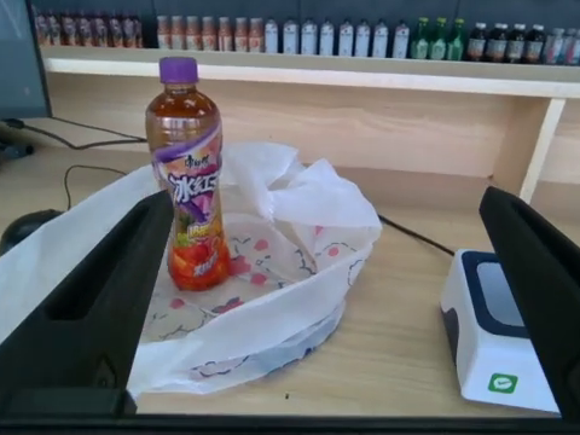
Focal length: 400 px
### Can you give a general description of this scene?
A view between two black gripper fingers shows a light wooden counter with a bottle of reddish-brown drink beside or in an open white plastic bag. A small white device with a dark-rimmed top sits on the right, and part of a monitor shows on the left. Behind them, rows of bottled and canned drinks line a raised shelf.

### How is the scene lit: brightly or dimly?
Brightly, with fairly even light

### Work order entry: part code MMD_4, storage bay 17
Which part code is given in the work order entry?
MMD_4

### I'd like the distance from the camera to point <480, 335>.
287 millimetres

### State how much farther from the camera point <226, 163> is than the small white scanner near <497, 332>.
113 millimetres

### Estimate, in the real 3D scene, the distance from the small white scanner near <497, 332> to point <418, 119>.
415 millimetres

### Does point <307, 129> lie beyond 300 millimetres of the camera? (yes/no)
yes

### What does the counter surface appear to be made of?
Light-coloured wood

